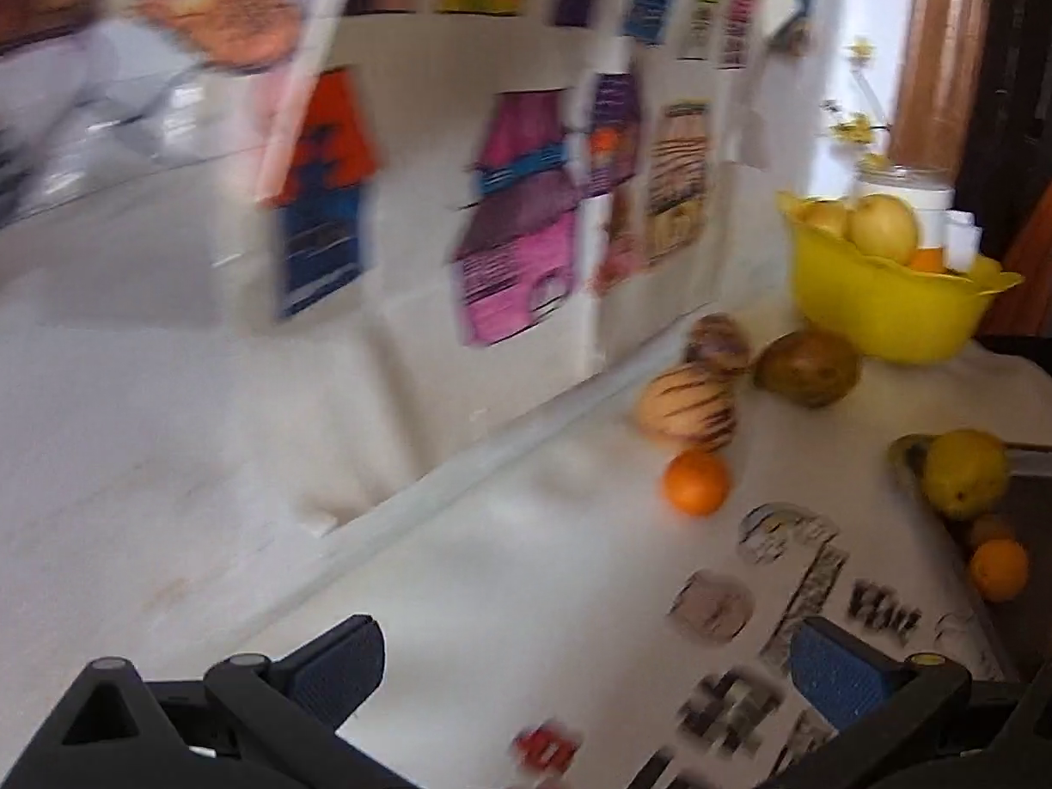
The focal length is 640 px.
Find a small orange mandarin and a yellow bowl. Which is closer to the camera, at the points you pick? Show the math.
Small orange mandarin: pixel (698, 478), depth ≈ 30.8 cm
Yellow bowl: pixel (903, 314), depth ≈ 43.5 cm
Compare the depths: 30.8 < 43.5
Closer: small orange mandarin
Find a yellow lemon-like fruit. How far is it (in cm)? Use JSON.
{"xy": [965, 478], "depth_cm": 30.3}
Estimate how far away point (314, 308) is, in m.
0.198
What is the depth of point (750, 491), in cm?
33.9
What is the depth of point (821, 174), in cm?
54.9
